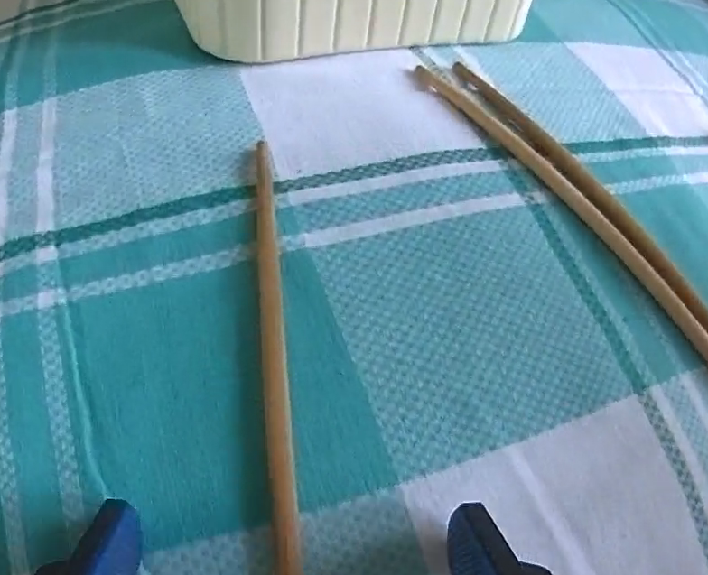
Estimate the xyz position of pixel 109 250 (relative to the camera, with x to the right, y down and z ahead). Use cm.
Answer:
(-7.0, -1.2, 15.0)

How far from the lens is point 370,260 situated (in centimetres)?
16.0

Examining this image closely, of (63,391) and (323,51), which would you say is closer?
(63,391)

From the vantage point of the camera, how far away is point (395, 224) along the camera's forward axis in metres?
0.168

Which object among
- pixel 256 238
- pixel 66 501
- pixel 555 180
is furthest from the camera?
pixel 555 180

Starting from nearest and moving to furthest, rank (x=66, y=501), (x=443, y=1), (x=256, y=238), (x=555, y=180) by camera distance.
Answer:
(x=66, y=501) → (x=256, y=238) → (x=555, y=180) → (x=443, y=1)

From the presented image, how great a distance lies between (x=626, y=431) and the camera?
138mm

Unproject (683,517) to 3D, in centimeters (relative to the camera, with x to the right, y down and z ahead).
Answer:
(9.3, 5.9, 12.5)

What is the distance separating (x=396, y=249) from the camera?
16.3cm

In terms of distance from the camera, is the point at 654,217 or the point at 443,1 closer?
the point at 654,217

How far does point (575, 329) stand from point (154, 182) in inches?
5.33

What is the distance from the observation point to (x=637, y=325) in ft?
0.527

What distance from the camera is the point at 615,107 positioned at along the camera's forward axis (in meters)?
0.232

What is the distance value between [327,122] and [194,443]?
0.121m

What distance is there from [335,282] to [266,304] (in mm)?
20

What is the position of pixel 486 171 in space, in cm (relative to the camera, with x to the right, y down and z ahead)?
(4.6, -4.1, 18.8)

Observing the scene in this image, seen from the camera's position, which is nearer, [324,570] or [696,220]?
[324,570]

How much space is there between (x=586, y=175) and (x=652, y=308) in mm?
55

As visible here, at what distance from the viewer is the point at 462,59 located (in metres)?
0.231

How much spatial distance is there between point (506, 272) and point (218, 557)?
11.3 centimetres

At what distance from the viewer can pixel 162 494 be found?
0.115 metres

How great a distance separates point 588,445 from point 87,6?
0.936ft

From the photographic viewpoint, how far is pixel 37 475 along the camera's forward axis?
0.365ft
